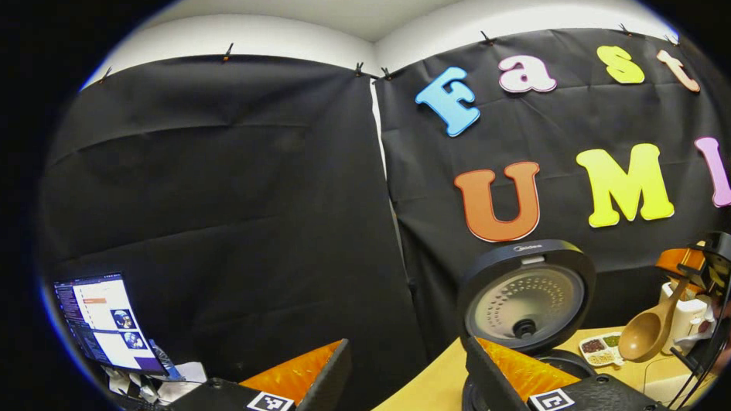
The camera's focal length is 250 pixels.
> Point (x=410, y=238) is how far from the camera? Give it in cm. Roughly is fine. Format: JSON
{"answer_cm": 99}
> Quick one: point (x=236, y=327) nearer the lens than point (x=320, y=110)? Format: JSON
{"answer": true}
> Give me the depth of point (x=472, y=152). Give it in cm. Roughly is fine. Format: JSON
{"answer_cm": 85}
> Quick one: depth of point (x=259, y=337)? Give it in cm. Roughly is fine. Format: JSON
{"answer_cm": 64}
